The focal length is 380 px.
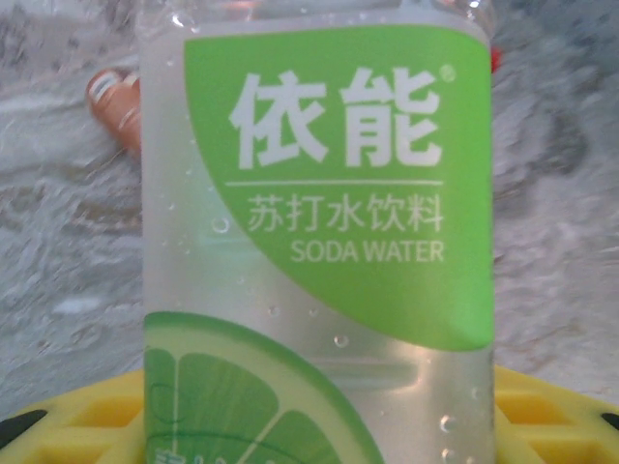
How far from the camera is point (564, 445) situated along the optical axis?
0.056 m

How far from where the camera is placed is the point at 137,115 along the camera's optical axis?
12.57 inches

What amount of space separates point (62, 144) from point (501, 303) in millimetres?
431

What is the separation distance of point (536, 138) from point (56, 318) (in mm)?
494

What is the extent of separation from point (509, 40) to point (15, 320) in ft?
2.084

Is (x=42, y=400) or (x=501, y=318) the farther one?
(x=501, y=318)

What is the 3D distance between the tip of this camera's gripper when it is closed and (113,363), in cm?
23.7

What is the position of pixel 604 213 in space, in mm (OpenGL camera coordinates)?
(290, 19, -376)

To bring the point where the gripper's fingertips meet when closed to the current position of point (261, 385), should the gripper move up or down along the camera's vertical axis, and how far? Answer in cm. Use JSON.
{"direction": "up", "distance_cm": 1.7}

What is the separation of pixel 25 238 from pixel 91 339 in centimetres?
11.2

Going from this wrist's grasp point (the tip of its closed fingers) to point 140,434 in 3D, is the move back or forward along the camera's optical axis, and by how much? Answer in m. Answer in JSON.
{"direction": "back", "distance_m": 0.035}

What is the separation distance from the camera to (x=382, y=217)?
0.045 meters

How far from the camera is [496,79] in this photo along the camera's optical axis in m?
0.469

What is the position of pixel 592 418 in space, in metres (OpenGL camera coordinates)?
(0.045, -0.030, -0.060)

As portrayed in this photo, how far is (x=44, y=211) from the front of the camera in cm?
32.7

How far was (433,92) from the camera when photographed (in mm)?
46

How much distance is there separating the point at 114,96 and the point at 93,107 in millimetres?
27

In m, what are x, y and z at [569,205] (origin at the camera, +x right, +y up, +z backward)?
(0.256, 0.027, -0.377)

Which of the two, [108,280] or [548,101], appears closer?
[108,280]

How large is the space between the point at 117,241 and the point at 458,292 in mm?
329

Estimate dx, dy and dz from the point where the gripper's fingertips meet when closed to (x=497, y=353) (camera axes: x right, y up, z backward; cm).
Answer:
(14.3, -6.0, -20.3)

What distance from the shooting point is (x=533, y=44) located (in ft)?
1.686

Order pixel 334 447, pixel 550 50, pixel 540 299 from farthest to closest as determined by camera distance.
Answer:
pixel 550 50 > pixel 540 299 > pixel 334 447

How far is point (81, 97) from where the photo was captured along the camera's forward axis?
398 mm

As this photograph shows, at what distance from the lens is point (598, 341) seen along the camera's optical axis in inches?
12.09

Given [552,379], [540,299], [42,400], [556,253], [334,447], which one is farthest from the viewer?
[556,253]
